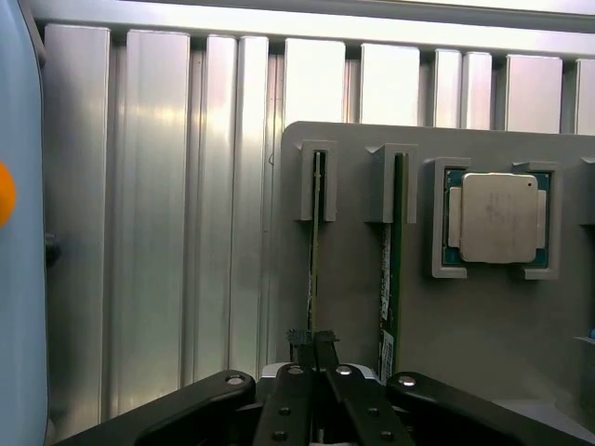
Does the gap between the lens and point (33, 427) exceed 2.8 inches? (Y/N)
Y

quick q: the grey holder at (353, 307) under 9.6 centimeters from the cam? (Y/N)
N

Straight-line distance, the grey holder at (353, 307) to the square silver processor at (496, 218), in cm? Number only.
8.1

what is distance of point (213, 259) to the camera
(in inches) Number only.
7.4

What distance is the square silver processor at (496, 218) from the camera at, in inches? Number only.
6.9

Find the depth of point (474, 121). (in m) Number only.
0.195

